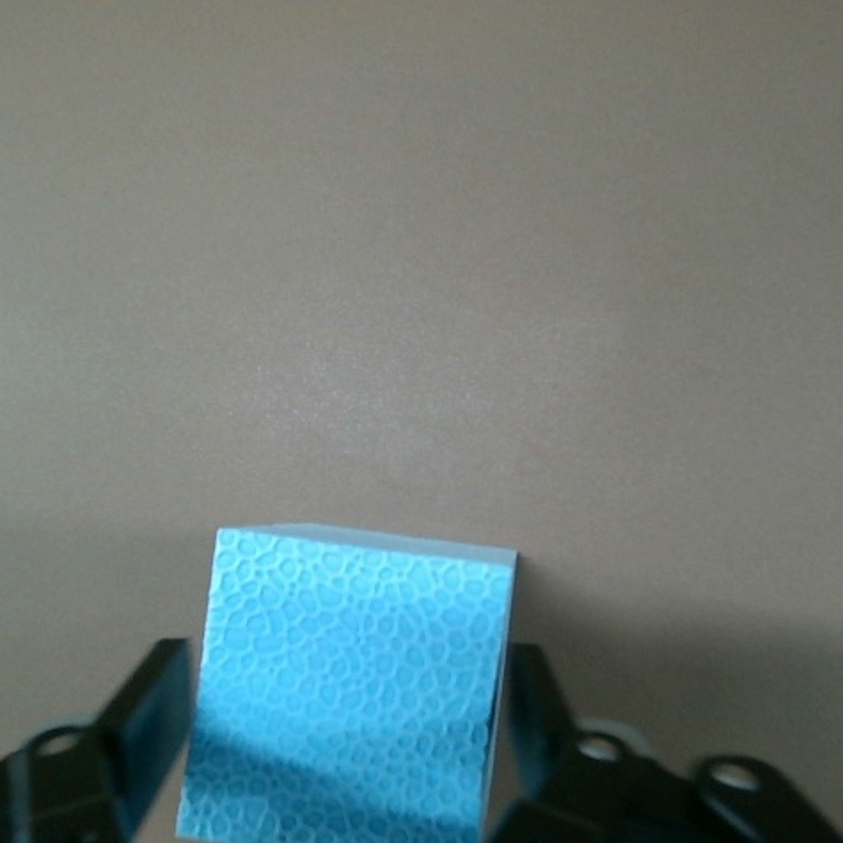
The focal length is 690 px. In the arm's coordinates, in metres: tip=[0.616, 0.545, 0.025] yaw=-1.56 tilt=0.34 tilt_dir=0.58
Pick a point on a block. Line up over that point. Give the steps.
Block: at (352, 684)
Where the gripper would land: (355, 669)
Gap right in the image ≈ 0.007 m
Gap up in the image ≈ 0.003 m
Image right, in the arm's axes = (cos(yaw), sin(yaw)) = (cos(-1.56), sin(-1.56)) = (0.011, -1.000)
Image up, in the arm's axes = (-sin(yaw), cos(yaw)) = (1.000, 0.011)
Move = gap right × image right + gap up × image up = 0.007 × (0.011, -1.000) + 0.003 × (1.000, 0.011) = (0.003, -0.007) m
Goal = tip + move = (0.616, 0.545) + (0.003, -0.007) = (0.619, 0.538) m
Distance to move = √(0.003² + (-0.007)²) = 0.008 m
Lined up before moving (within 0.02 m)? 0.008 < 0.02, so yes
